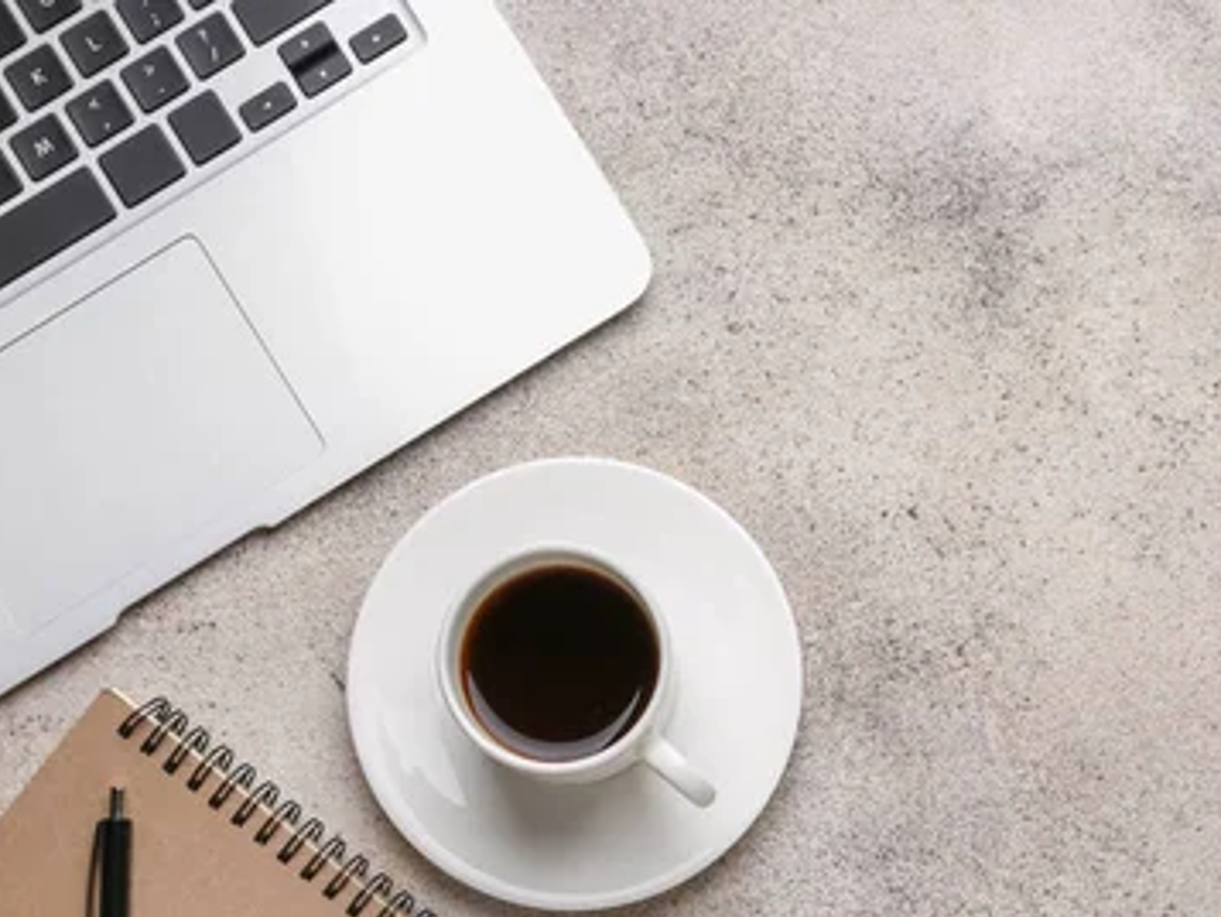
Would you say the white coffee cup is wider than 10 centimetres? Answer yes or no.
no

How wide must the gripper open to fit around the white saucer in centimeters? Digits only.
13.5

Distance, the white saucer @ <624, 805> to the pen clip @ <94, 901> in centimeters? Digits only.
16.1

Work out how long the white coffee cup is. (in centimeters) Digits only.
9.1

